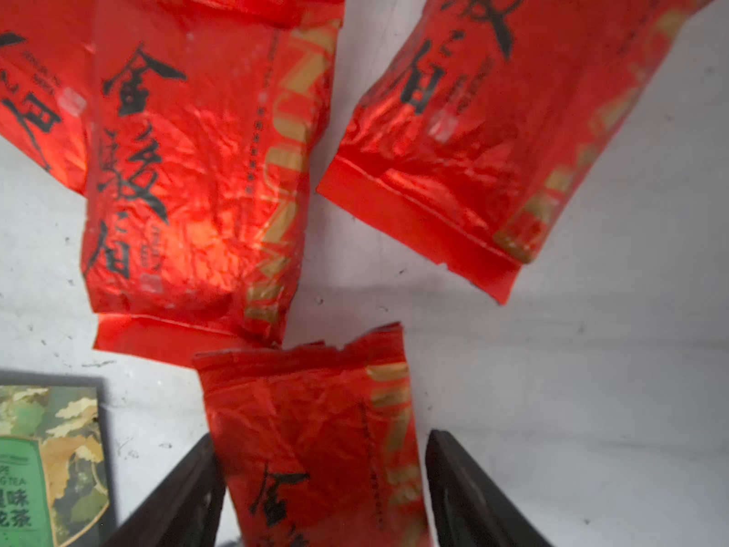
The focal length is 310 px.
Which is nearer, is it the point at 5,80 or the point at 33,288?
the point at 5,80

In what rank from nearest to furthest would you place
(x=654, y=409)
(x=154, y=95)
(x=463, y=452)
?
(x=154, y=95)
(x=463, y=452)
(x=654, y=409)

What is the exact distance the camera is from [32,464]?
3.77 inches

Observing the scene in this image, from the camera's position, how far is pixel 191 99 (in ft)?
0.206

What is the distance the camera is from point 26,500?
97mm

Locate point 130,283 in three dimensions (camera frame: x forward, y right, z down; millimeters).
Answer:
(66, -56, 2)

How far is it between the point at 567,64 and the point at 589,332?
73 millimetres

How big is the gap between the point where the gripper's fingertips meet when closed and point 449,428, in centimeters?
4.0

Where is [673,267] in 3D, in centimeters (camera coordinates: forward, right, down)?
(10.2, 9.0, -0.2)

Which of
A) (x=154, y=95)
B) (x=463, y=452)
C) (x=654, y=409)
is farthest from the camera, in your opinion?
(x=654, y=409)

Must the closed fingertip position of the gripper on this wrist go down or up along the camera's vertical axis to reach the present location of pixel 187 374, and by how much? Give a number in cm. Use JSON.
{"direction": "up", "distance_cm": 1.8}

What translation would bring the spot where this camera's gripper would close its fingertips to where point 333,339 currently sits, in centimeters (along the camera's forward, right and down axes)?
(0.6, 0.0, -3.1)

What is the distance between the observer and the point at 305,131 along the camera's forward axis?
2.58 inches

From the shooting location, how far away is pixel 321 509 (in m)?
0.071

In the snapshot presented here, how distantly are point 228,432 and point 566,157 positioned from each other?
0.091 metres

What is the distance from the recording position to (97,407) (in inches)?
3.83

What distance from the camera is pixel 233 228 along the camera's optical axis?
0.066 meters

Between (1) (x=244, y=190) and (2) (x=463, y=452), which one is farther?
(2) (x=463, y=452)

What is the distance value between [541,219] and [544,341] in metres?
0.048

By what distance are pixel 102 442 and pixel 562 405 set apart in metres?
0.159

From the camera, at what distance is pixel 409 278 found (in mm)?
99

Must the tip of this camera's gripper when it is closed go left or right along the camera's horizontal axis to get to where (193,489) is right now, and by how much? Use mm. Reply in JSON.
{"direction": "left", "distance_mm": 30}

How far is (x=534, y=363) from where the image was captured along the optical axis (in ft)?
0.340

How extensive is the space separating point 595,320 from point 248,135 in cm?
11.1

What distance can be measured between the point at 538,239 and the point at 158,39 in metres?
0.093

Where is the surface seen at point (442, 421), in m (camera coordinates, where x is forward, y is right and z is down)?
(0.105, 0.025, 0.046)
